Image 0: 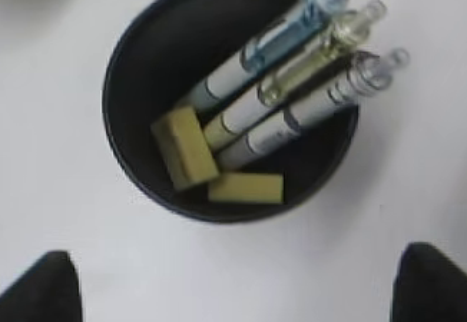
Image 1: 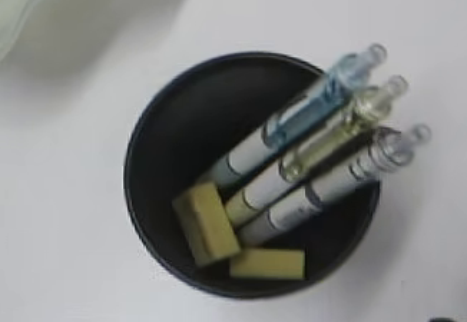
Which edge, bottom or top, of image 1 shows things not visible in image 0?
top
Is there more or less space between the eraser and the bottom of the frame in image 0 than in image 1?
more
